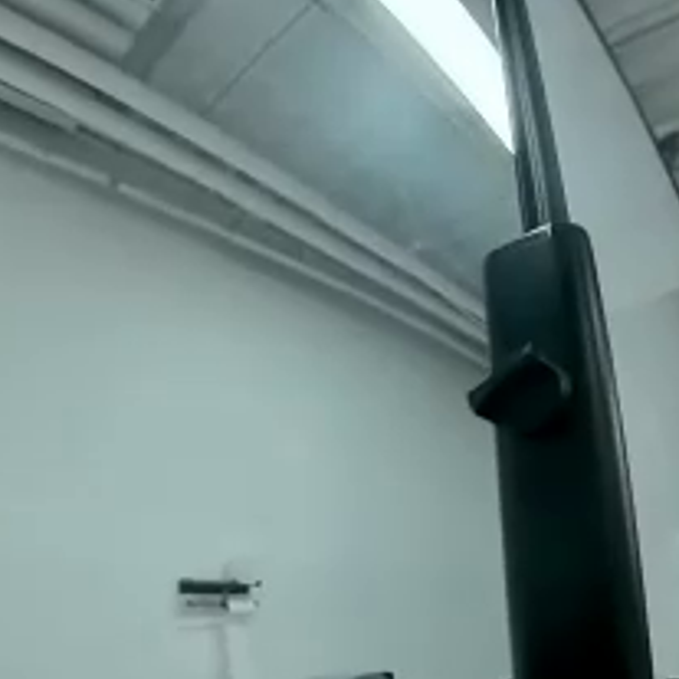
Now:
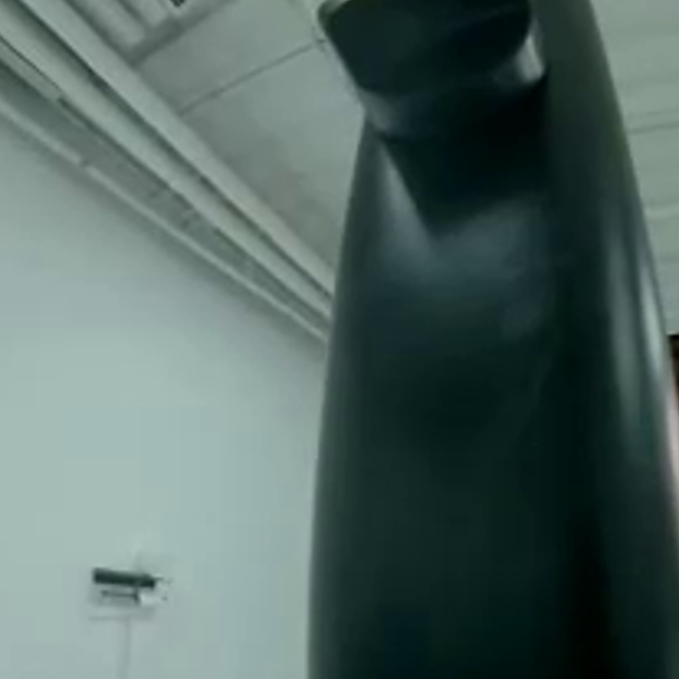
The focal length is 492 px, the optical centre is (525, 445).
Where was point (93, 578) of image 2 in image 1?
[178, 589]
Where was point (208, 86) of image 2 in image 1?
[222, 78]
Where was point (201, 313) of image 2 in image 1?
[270, 310]
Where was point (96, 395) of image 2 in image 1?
[165, 406]
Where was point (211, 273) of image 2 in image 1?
[275, 270]
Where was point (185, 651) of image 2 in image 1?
[285, 655]
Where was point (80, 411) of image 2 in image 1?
[149, 424]
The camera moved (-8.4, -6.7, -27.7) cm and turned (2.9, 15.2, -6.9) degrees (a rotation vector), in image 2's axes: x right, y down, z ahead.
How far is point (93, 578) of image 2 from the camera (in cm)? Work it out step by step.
Same point in image 1: (178, 589)
Lens distortion: too large to triangulate
Estimated depth ≈ 129.7 cm
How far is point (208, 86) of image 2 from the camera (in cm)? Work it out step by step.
Same point in image 1: (222, 78)
Lens distortion: too large to triangulate
Estimated depth ≈ 141.2 cm
